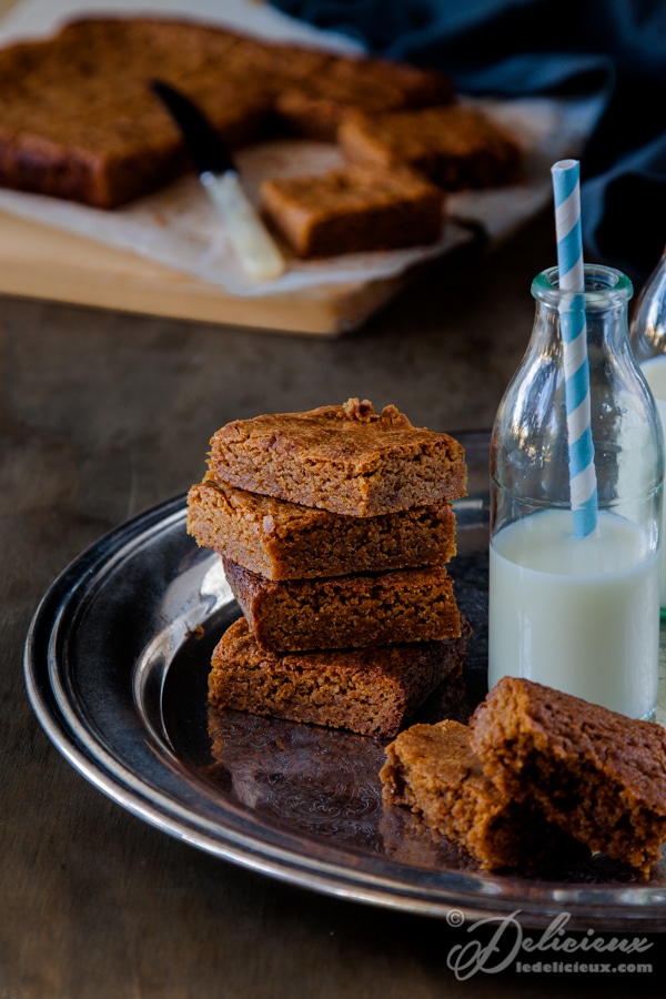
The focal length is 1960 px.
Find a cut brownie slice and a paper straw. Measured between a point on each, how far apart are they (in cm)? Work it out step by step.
Cut brownie slice: at (314, 535), depth: about 63.5 cm
Paper straw: at (574, 346), depth: about 61.1 cm
Offset across the image: about 10.1 cm
Depth offset = 63.5 - 61.1 = 2.4 cm
Straight-line distance = sqrt(offset across the image^2 + depth offset^2) = sqrt(10.1^2 + 2.4^2) = 10.4 cm
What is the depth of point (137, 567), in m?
0.73
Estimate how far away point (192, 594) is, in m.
0.73
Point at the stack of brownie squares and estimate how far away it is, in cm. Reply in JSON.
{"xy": [334, 565], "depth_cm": 64.1}
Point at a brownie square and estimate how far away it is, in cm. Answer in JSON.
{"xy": [331, 680], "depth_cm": 64.5}
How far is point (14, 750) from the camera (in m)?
0.65
